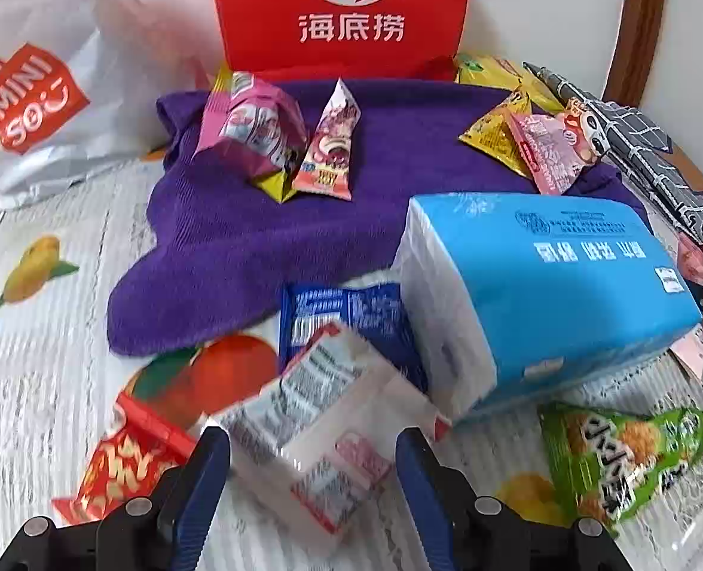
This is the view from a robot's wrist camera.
The distance from the camera to the dark blue wrapper near (348, 320) exceeds that to the blue-and-white tissue pack near (540, 296) by 3.5 cm.
Measured from the camera, the bench near (39, 403) is 13.2 cm away.
Of the red foil packet near (122, 464) and the purple terry towel near (247, 237), nearest the camera position is the red foil packet.
For the spot at (53, 350) versus the spot at (452, 367), the deeper object is the spot at (53, 350).
